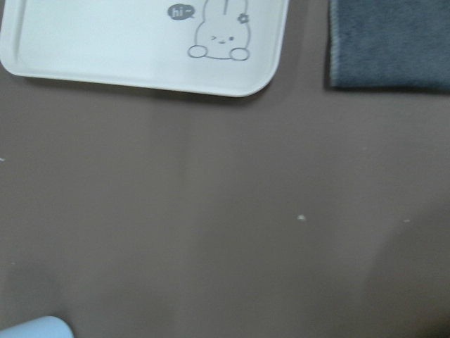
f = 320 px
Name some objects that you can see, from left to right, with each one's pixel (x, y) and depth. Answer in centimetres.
- white rectangular tray: [230, 48], 30.6 cm
- dark blue cloth: [375, 43], 26.8 cm

